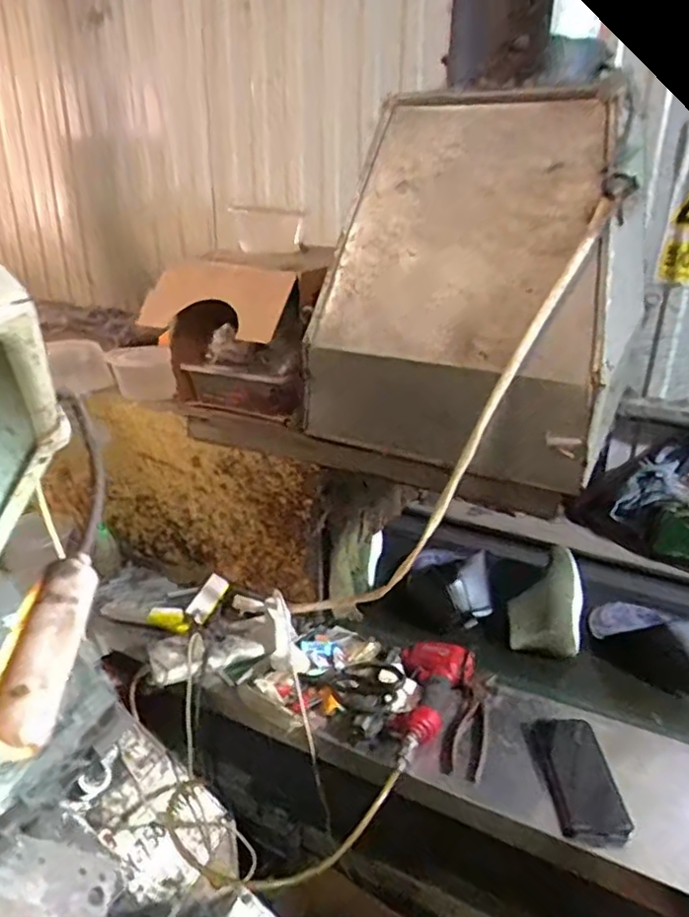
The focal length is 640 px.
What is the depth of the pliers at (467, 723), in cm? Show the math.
Edges: (484, 678), (470, 782)
True span across the line of sight ≈ 15.7 cm
Apparent span = √((484 − 470)² + (782 − 678)²) = 105 px
Distance = focal length × true span ÷ apparent span = 640 × 15.7 ÷ 105 = 95.7 cm
